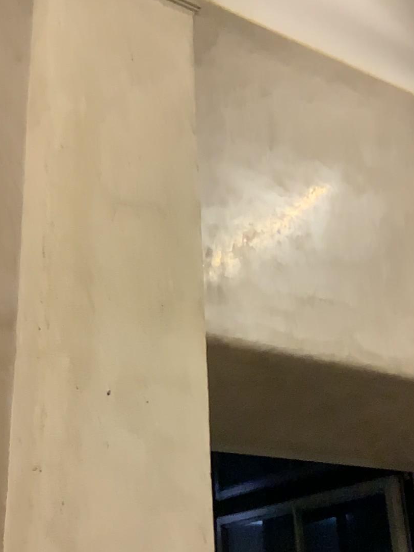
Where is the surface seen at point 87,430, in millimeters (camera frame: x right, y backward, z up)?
(-314, -2123, -408)

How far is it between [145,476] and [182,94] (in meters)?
1.33

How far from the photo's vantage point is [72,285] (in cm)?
225

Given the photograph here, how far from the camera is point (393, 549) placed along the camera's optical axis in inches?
148

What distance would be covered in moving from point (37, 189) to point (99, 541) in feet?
3.30

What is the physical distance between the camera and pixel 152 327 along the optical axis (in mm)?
2391

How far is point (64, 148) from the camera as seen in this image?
2429 millimetres

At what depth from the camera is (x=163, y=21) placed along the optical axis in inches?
115

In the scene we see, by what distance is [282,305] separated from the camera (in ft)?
9.73

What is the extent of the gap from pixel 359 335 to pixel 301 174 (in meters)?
0.69

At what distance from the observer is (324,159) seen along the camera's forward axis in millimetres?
3423

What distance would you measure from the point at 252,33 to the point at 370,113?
2.22ft

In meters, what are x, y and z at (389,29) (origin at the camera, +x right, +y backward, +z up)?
(0.91, -4.09, 1.23)

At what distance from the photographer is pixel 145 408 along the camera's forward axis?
89.2 inches

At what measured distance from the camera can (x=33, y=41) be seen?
2618 mm

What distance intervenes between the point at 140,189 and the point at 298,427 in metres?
1.29

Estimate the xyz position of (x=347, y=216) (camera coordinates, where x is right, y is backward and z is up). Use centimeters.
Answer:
(58, -337, 24)
